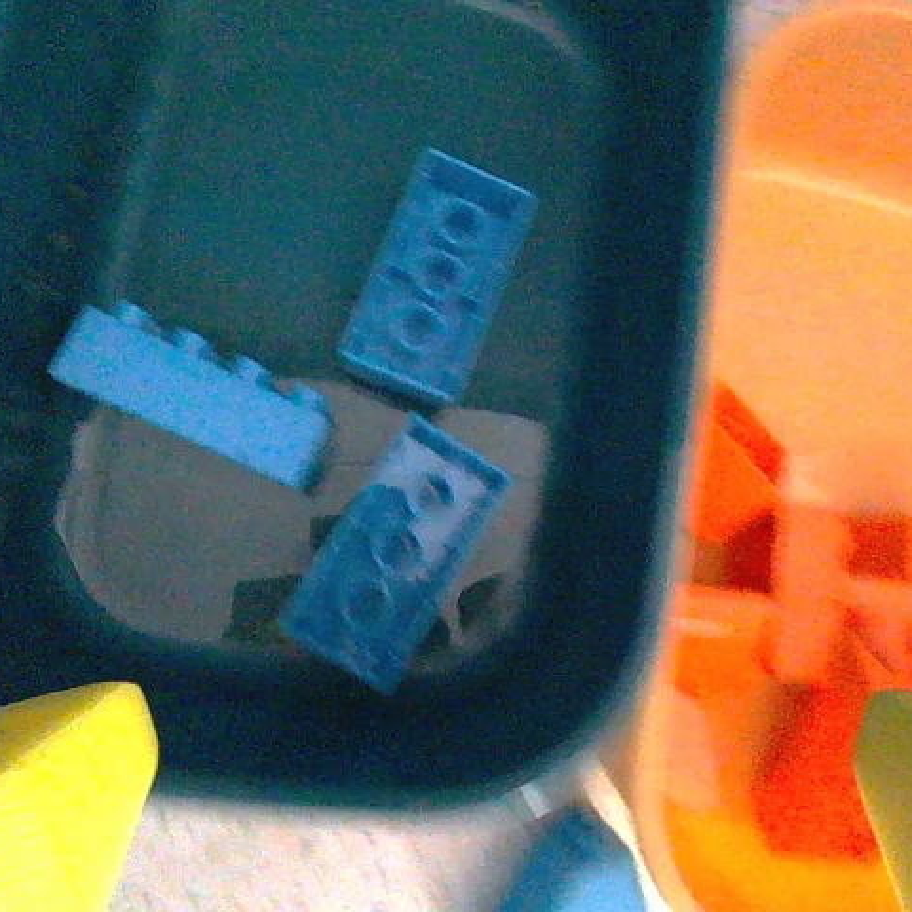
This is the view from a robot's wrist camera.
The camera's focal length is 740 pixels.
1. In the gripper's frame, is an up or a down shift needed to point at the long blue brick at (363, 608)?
Down
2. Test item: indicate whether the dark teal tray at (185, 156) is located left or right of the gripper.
Left
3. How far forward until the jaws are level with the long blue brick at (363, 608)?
8.1 centimetres
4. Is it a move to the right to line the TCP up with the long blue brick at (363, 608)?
No
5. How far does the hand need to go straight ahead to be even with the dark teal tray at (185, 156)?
16.1 centimetres
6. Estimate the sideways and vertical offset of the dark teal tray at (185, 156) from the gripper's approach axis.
9.4 centimetres to the left / 5.3 centimetres up
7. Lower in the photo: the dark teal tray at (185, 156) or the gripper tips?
The gripper tips
